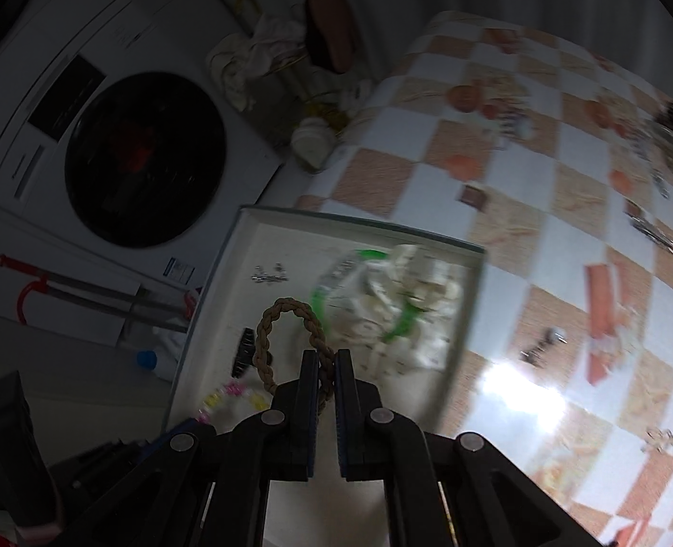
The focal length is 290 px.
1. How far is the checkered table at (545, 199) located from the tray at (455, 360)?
16.3 cm.
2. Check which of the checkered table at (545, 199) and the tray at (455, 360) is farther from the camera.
The checkered table.
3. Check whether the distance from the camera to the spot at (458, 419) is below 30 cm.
Yes.
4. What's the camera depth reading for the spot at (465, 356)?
18.8 cm.
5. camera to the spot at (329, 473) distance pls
18.5 cm.
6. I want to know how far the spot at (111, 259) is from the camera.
63.5 cm.
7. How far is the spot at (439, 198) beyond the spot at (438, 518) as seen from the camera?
19.4 cm.
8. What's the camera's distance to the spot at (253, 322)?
24.7 cm.
